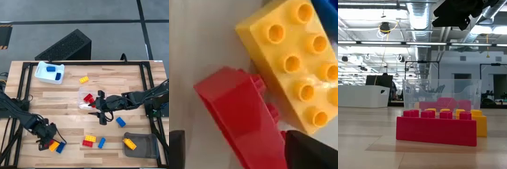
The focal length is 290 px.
1. What distance separates the red block at column 245, row 131 from the camera?
121 millimeters
2. What distance separates point column 313, row 43 from the camera?
138 millimeters
3. What distance separates point column 299, row 164 from the camera?
94 millimeters
